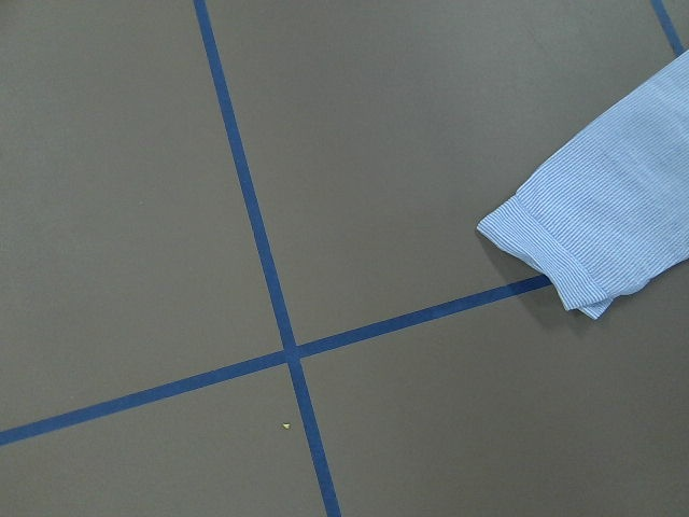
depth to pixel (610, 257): 39 cm
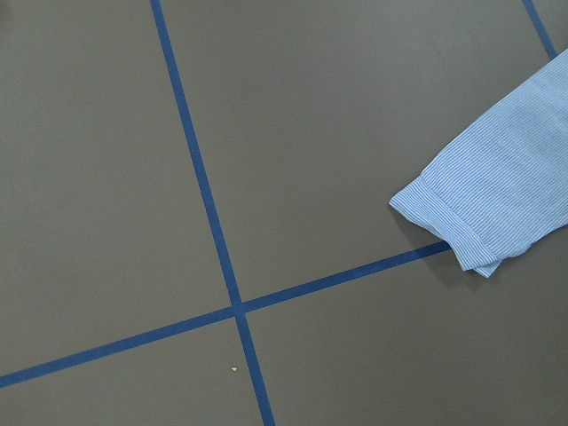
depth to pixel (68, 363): 37 cm
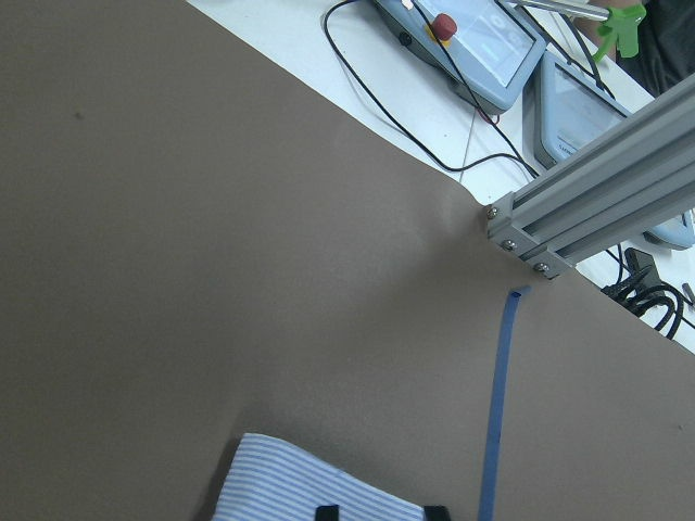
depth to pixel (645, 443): 36 cm
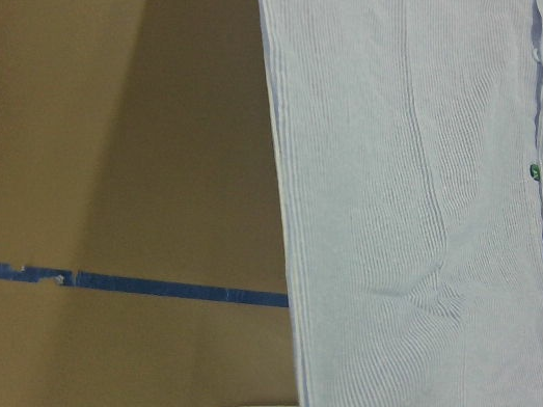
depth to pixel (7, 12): 28 cm
